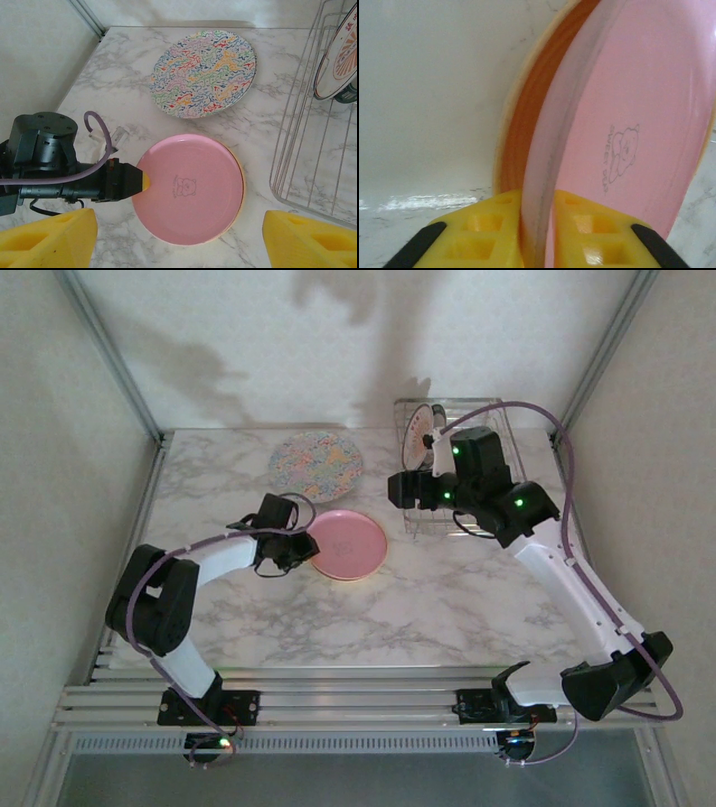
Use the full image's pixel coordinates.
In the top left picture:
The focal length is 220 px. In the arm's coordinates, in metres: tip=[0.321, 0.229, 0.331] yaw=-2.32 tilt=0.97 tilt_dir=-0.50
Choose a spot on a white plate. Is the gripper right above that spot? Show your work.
White plate: pixel (340, 56)
Where the gripper would land: (246, 246)
Error right in the image ≈ 0.198 m
Error up in the image ≈ 0.283 m
Image right, in the arm's axes = (cos(yaw), sin(yaw)) = (cos(-2.32), sin(-2.32)) = (-0.681, -0.732)
Image up, in the arm's axes = (-sin(yaw), cos(yaw)) = (0.732, -0.681)
Move = error right × image right + error up × image up = 0.198 × (-0.681, -0.732) + 0.283 × (0.732, -0.681) = (0.072, -0.338) m
Goal = tip + move = (0.321, 0.229) + (0.072, -0.338) = (0.393, -0.109) m
Length of the move = √(0.072² + (-0.338)²) = 0.346 m
Lined up (within 0.02 m)? 0.346 ≥ 0.02, so no
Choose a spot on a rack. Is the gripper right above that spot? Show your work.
Rack: pixel (295, 140)
Where the gripper would land: (246, 246)
Error right in the image ≈ 0.110 m
Error up in the image ≈ 0.171 m
Image right, in the arm's axes = (cos(yaw), sin(yaw)) = (cos(-2.32), sin(-2.32)) = (-0.681, -0.732)
Image up, in the arm's axes = (-sin(yaw), cos(yaw)) = (0.732, -0.681)
Move = error right × image right + error up × image up = 0.110 × (-0.681, -0.732) + 0.171 × (0.732, -0.681) = (0.050, -0.197) m
Goal = tip + move = (0.321, 0.229) + (0.050, -0.197) = (0.371, 0.032) m
Length of the move = √(0.050² + (-0.197)²) = 0.203 m
Lined up (within 0.02 m)? 0.203 ≥ 0.02, so no
